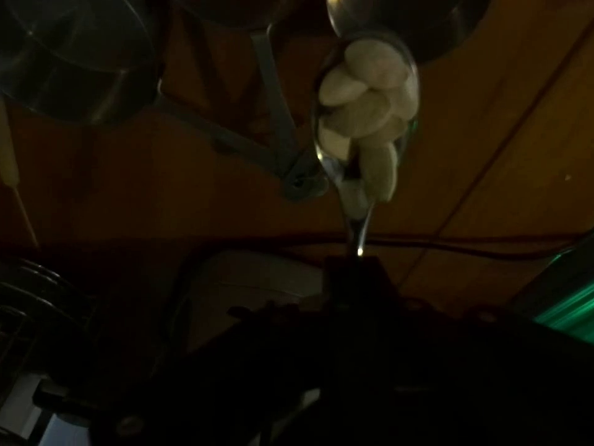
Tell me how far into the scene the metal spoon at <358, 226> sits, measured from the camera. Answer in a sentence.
Looking through the camera, the metal spoon at <358, 226> is about 0.157 meters away.
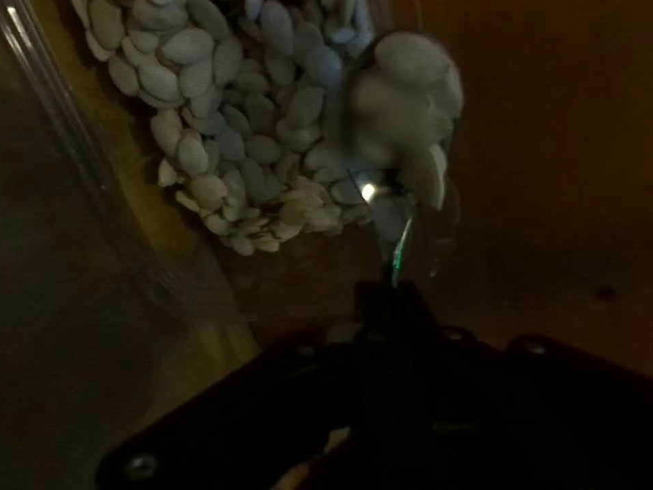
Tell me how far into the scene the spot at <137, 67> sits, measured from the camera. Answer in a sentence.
Looking through the camera, the spot at <137, 67> is about 0.196 meters away.
